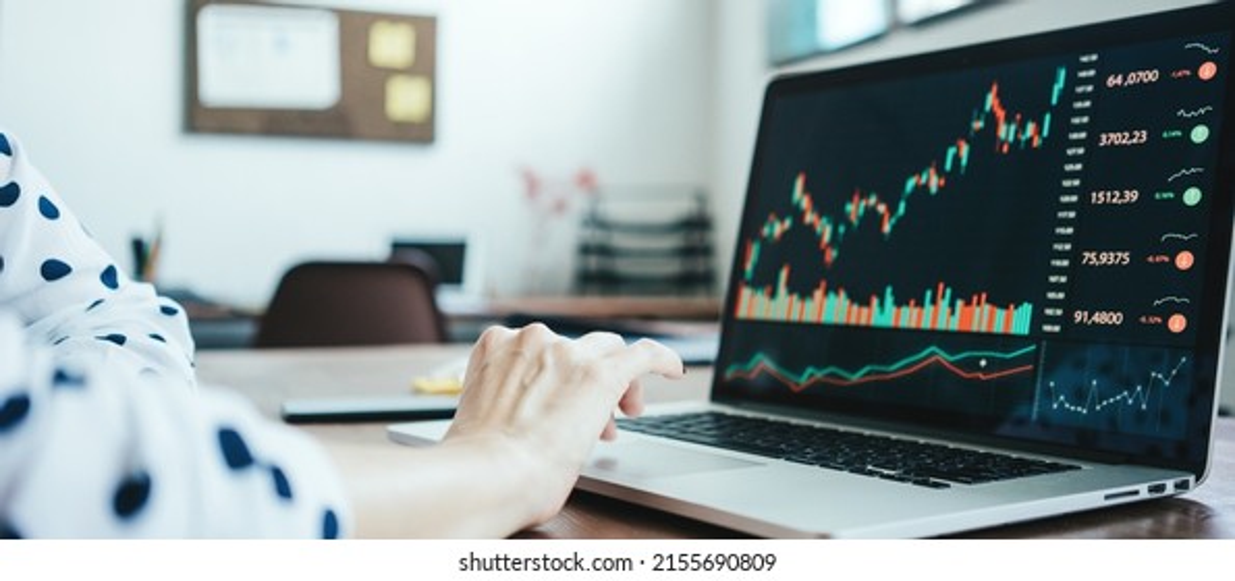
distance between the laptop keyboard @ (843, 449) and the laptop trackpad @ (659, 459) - 90 mm
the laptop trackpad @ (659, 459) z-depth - 849 mm
